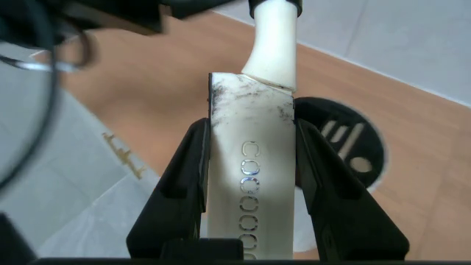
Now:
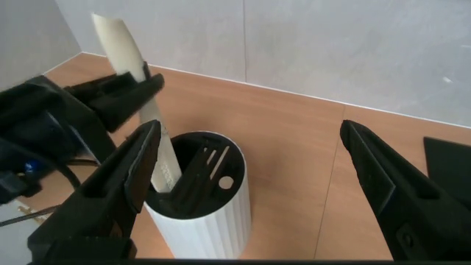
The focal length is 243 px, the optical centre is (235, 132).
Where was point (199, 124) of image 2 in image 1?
hidden
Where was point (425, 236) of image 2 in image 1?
on the gripper
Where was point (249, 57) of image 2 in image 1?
[361, 28]
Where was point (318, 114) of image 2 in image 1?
[429, 111]
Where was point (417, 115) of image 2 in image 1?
out of view
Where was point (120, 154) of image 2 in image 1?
on the gripper
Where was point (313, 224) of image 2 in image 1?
[415, 234]
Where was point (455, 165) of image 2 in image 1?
out of view
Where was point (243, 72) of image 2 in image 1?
[346, 45]
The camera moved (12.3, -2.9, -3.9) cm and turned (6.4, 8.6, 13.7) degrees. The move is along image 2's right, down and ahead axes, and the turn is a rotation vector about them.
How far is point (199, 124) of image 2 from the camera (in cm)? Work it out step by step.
Same point in image 1: hidden, so can't triangulate
Depth ≈ 70.3 cm
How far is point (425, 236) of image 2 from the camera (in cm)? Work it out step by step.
Same point in image 1: it moves with the camera, so can't triangulate
Depth ≈ 7.1 cm
